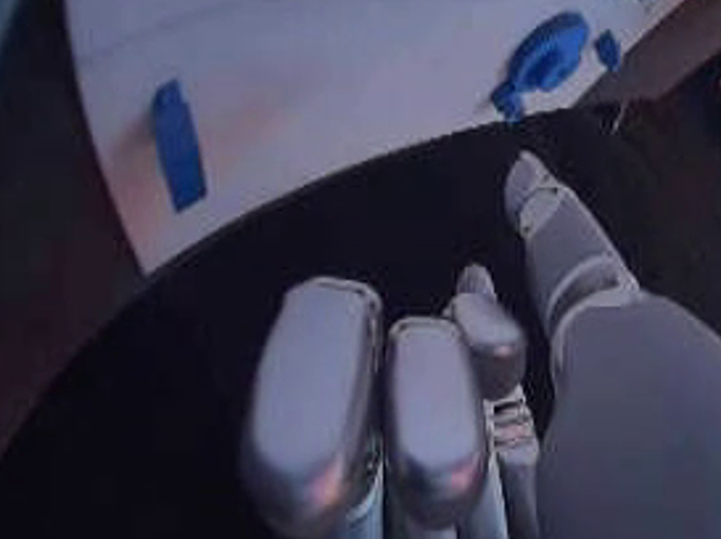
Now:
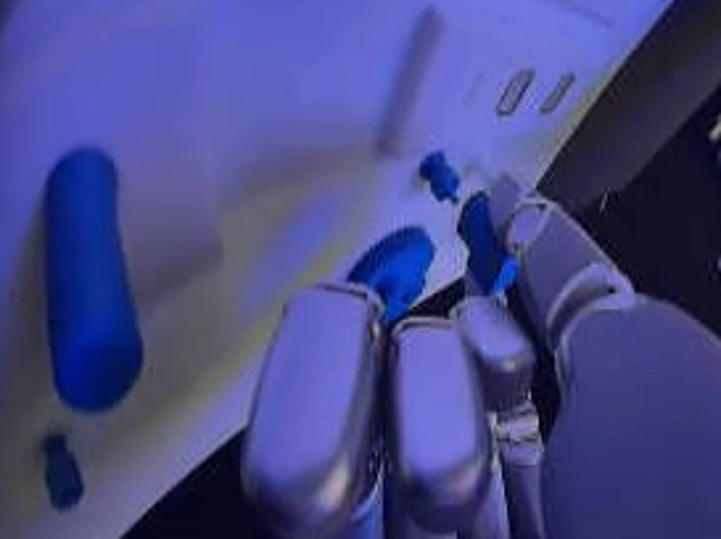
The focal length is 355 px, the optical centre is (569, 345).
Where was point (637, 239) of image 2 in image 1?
[644, 164]
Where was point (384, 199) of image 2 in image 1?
out of view
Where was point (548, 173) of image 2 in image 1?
[644, 36]
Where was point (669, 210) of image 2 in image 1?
[672, 147]
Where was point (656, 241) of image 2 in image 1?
[659, 172]
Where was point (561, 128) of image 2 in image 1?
out of view
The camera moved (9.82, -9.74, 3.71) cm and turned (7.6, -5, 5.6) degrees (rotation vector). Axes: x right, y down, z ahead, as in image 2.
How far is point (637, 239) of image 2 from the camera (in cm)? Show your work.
Same point in image 1: (644, 164)
Lens distortion: too large to triangulate
Depth ~ 126.9 cm
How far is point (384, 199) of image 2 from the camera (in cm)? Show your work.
Same point in image 1: out of view, so can't triangulate
Depth ~ 14.4 cm
